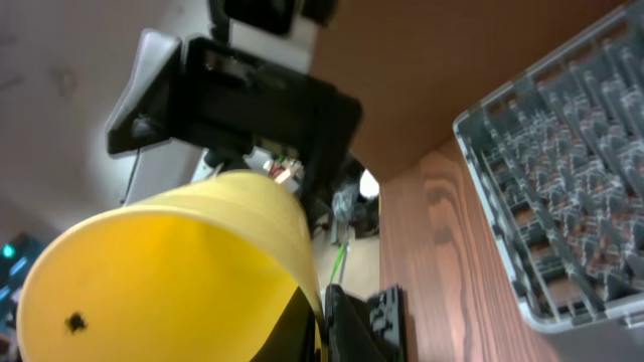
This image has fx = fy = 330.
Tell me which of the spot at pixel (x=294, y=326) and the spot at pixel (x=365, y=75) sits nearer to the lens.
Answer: The spot at pixel (x=294, y=326) is in front.
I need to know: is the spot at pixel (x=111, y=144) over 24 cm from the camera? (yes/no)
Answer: No
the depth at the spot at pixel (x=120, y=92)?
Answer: Estimated at 263 cm.
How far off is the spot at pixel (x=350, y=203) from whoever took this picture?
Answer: 222 cm.
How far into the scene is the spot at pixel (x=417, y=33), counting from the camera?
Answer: That's 75 cm.
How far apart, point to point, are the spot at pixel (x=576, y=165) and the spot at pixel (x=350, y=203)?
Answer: Best guess: 174 cm.
